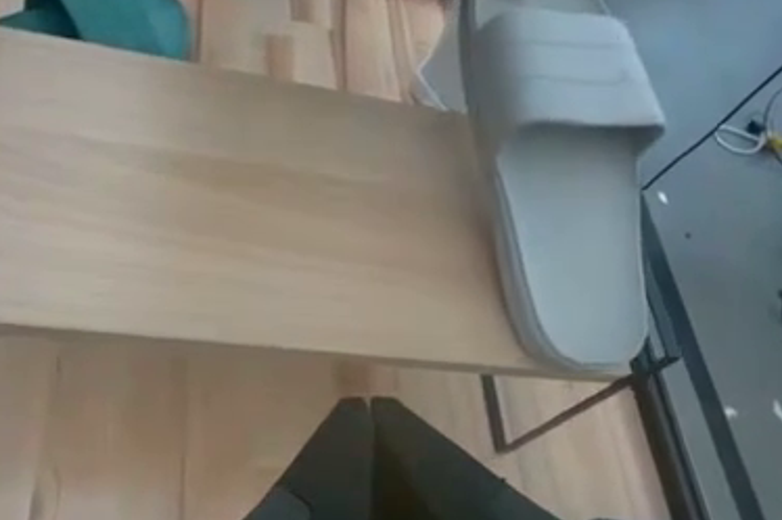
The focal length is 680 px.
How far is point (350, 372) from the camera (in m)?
0.518
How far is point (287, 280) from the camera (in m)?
0.370
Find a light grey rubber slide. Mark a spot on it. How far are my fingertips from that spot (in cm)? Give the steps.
Where the fingertips would meet: pixel (377, 417), depth ≈ 10.9 cm
Light grey rubber slide: pixel (540, 69), depth ≈ 37.0 cm
Ahead = object depth − fingertip depth = 37.0 − 10.9 = 26.1 cm
Right of the fingertips ≈ 11.5 cm
Down from the fingertips ≈ -14.6 cm
Distance = √(ahead² + right² + down²) = √(26.1² + 11.5² + (-14.6)²) = 32.0 cm
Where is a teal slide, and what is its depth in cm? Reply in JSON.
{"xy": [80, 7], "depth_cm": 54.4}
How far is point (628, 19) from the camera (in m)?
2.656
